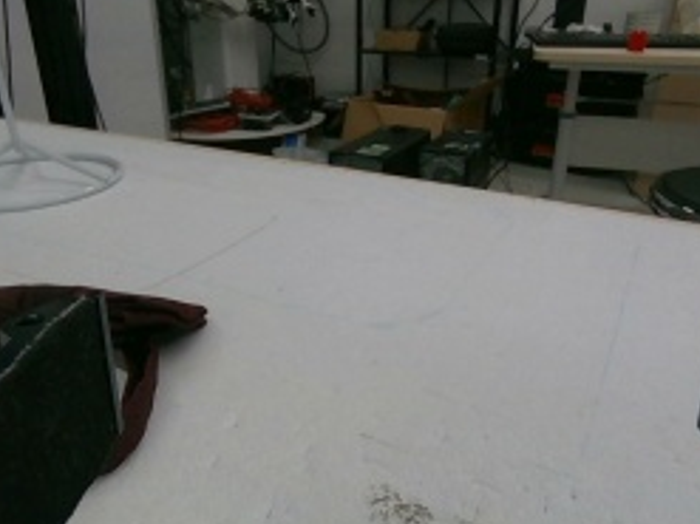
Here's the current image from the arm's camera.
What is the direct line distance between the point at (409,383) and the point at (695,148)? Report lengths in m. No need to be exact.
1.79 metres
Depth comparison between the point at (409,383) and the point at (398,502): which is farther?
the point at (409,383)
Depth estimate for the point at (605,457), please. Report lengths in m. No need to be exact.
0.19 metres
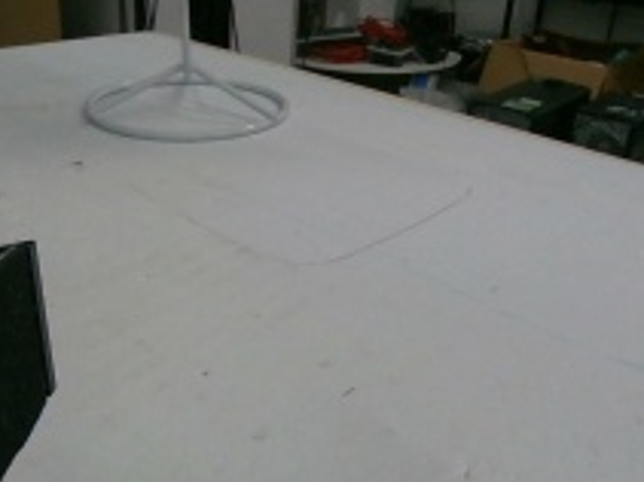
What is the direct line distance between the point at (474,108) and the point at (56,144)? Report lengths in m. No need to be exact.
1.39 metres
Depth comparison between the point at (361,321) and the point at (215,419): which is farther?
the point at (361,321)
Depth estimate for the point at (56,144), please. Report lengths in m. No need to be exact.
0.38 metres
